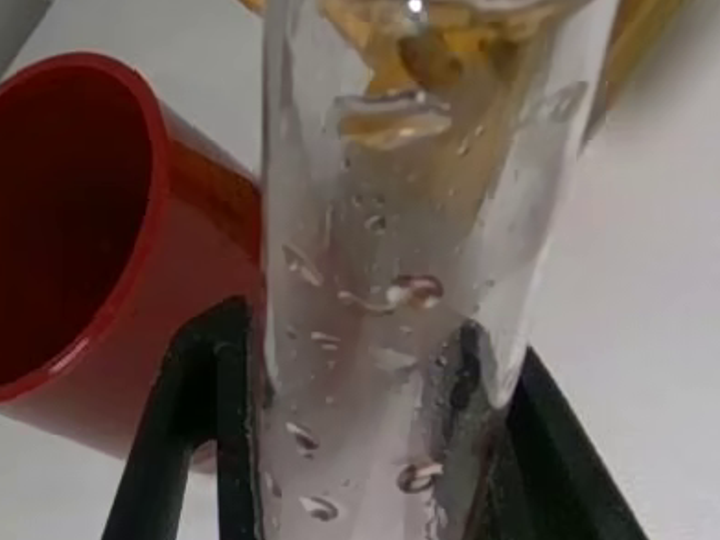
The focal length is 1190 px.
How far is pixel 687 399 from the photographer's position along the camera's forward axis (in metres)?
0.260

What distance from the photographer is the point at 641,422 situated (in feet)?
0.864

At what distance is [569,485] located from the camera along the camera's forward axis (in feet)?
0.339

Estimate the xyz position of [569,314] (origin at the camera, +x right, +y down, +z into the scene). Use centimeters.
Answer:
(4.8, 1.1, 28.2)

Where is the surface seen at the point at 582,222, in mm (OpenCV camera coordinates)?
(52, -11, 290)

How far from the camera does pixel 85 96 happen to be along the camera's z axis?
272 mm

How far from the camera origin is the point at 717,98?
285mm

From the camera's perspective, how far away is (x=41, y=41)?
1.396 feet

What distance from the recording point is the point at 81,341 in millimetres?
230

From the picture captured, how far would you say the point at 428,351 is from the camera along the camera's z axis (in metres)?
0.097

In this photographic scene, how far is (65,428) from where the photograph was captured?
0.257m
